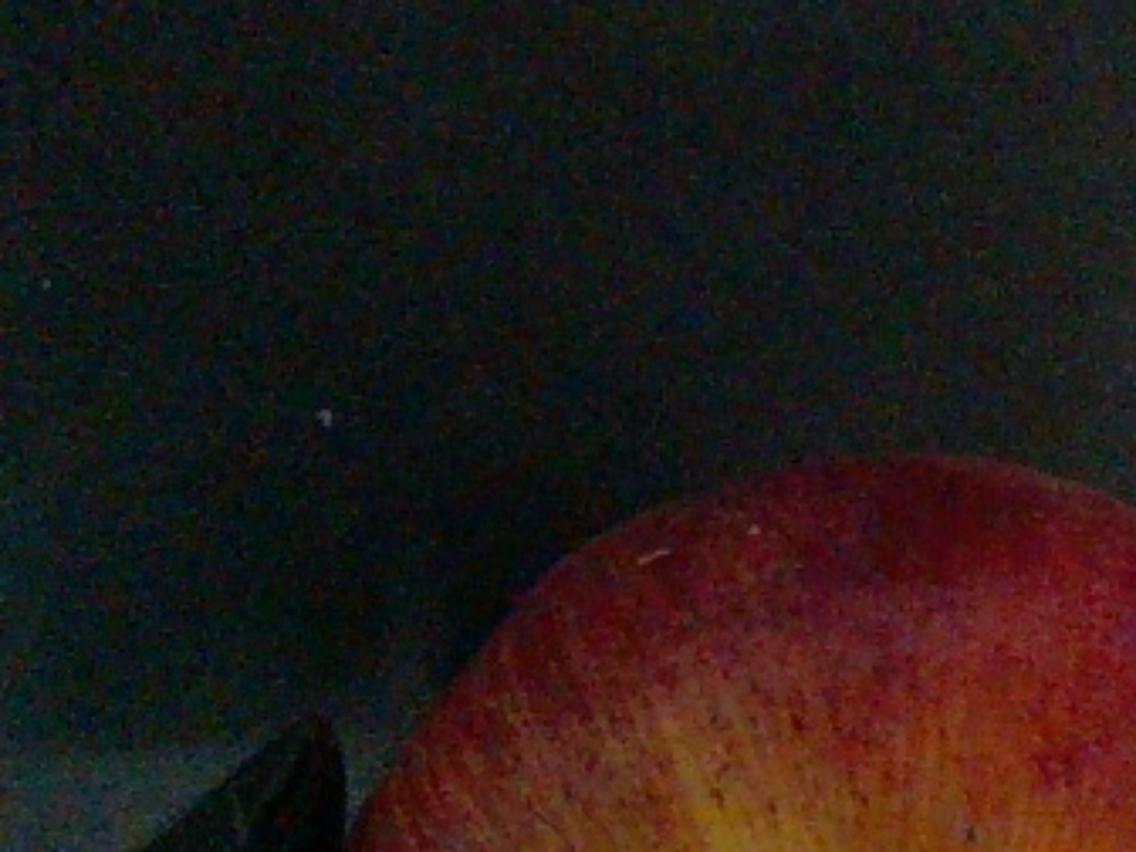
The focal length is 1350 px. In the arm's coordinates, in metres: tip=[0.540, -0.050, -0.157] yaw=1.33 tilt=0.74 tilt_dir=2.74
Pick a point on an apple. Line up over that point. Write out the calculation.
Apple: at (901, 796)
Where the gripper would land: (870, 774)
Gap right in the image ≈ -0.005 m, after correcting for the viewing angle (in raw pixels, the point is right of the landing spot)
Gap up in the image ≈ -0.001 m
Image right, in the arm's axes = (cos(yaw), sin(yaw)) = (cos(1.33), sin(1.33)) = (0.238, 0.971)
Image up, in the arm's axes = (-sin(yaw), cos(yaw)) = (-0.971, 0.238)
Move = gap right × image right + gap up × image up = -0.005 × (0.238, 0.971) + (-0.001) × (-0.971, 0.238) = (0.000, -0.005) m
Target = tip + move = (0.540, -0.050) + (0.000, -0.005) = (0.540, -0.055) m
Length of the move = √(0.000² + (-0.005)²) = 0.005 m
Lined up before moving (within 0.02 m)? 0.005 < 0.02, so yes
